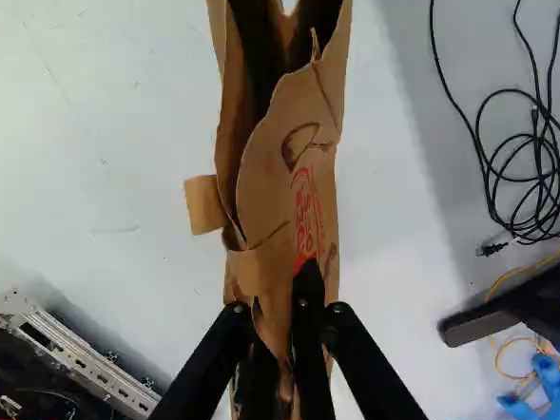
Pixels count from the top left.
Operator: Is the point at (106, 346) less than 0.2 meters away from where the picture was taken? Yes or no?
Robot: no
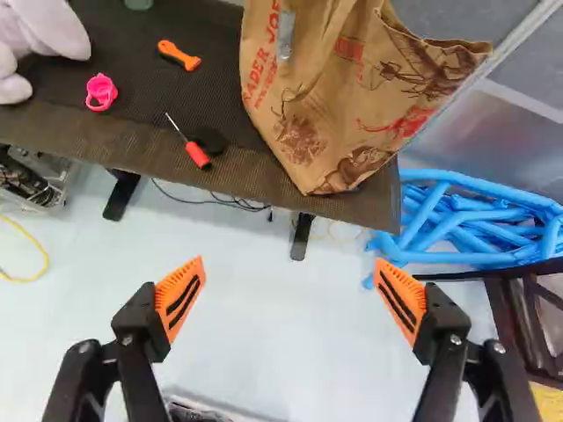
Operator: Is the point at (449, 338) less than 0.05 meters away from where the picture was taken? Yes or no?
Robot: no
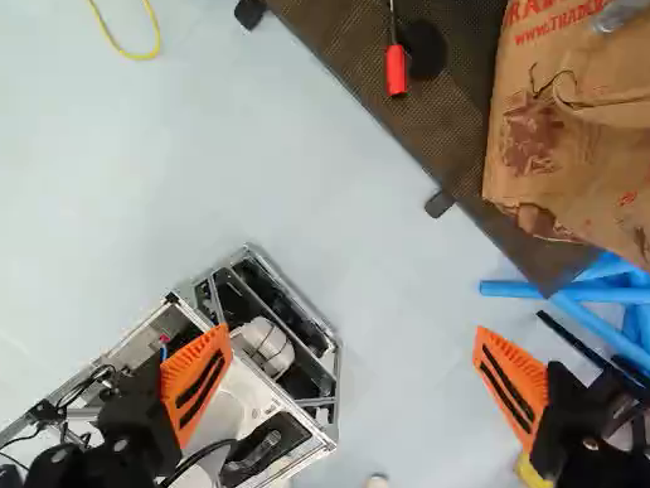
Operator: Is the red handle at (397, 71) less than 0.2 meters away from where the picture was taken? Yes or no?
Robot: no
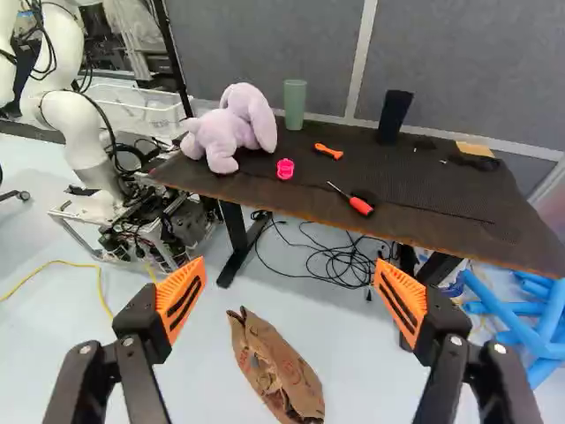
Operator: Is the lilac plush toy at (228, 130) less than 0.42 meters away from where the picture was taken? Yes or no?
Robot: no
